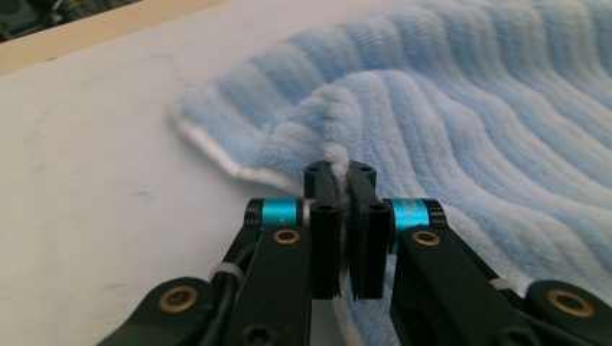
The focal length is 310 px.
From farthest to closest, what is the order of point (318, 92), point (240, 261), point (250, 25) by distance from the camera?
point (250, 25), point (318, 92), point (240, 261)

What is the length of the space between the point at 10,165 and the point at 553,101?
24.4 cm

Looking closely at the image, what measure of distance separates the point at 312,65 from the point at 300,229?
9.6 centimetres

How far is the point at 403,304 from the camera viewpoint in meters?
0.07

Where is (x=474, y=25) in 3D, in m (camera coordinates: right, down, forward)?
(0.079, -0.070, 0.147)

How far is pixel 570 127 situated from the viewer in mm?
128

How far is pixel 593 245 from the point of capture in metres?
0.09

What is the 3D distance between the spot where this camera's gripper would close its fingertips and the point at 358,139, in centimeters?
2.3

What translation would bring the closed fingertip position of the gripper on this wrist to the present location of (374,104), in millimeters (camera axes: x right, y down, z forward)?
(19, -36, 16)

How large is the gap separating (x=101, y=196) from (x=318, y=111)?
0.310 ft

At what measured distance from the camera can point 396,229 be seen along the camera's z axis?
0.08 m

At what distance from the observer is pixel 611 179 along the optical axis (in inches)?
4.20

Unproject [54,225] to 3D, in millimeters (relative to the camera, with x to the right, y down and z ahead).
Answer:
(-98, 20, 121)

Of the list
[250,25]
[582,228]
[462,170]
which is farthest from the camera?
[250,25]

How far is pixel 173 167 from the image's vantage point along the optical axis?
0.436 ft

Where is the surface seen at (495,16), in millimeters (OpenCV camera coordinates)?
(89, -74, 146)

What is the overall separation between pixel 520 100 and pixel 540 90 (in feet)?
0.05

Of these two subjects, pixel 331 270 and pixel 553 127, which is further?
pixel 553 127

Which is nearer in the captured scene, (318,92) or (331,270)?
(331,270)

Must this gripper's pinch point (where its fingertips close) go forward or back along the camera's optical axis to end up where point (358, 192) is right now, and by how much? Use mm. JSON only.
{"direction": "back", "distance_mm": 28}

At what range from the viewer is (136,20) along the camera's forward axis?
0.641 feet

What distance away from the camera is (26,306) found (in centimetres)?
10.5

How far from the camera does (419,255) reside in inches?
2.57

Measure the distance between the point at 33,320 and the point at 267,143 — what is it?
0.320 feet

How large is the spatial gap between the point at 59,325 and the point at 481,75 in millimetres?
199

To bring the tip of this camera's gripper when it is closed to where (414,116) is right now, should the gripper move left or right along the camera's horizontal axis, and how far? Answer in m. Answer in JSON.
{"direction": "right", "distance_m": 0.034}

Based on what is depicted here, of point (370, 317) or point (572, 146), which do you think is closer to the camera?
point (370, 317)
